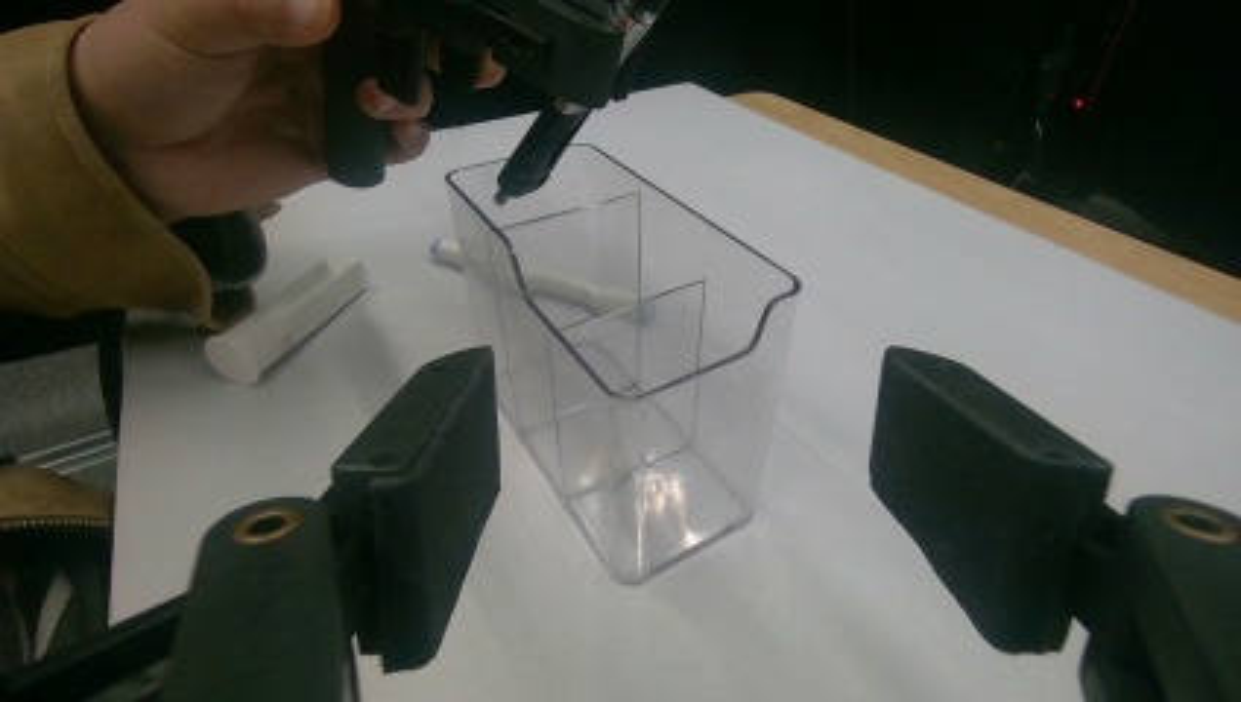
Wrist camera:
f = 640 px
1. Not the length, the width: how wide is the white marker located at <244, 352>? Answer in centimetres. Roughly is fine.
about 2 cm
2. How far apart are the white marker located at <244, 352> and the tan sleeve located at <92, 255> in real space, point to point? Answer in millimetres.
about 65 mm
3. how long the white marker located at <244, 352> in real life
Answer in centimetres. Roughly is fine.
about 9 cm
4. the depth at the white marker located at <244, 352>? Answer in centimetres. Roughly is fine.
about 28 cm
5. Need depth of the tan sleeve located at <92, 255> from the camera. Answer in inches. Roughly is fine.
about 10 in
